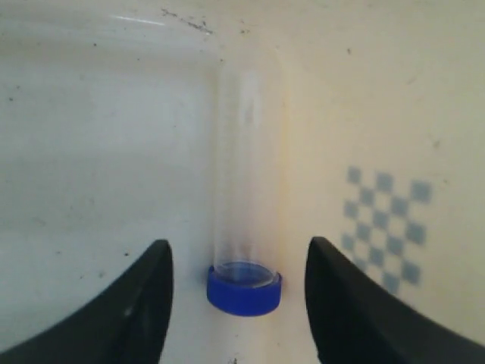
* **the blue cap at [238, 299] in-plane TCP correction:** 0 cm left, 4 cm down.
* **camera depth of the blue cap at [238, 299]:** 16 cm.
